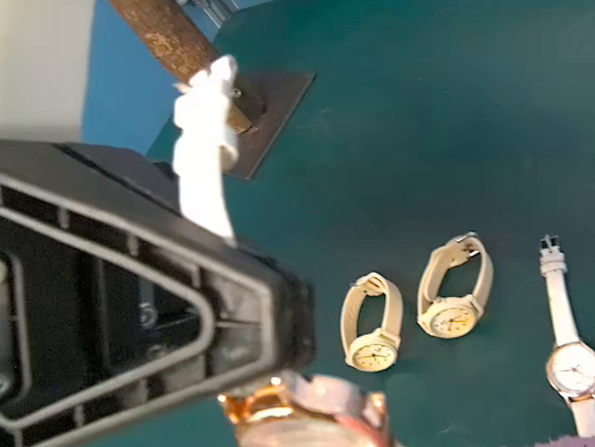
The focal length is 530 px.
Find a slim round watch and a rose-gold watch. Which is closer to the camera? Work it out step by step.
Slim round watch: pixel (445, 314), depth ≈ 34.5 cm
Rose-gold watch: pixel (283, 435), depth ≈ 10.1 cm
Compare the depths: 10.1 < 34.5
Closer to the camera: rose-gold watch
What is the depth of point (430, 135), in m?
0.47
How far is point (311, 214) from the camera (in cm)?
50.3
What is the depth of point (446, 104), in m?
0.48
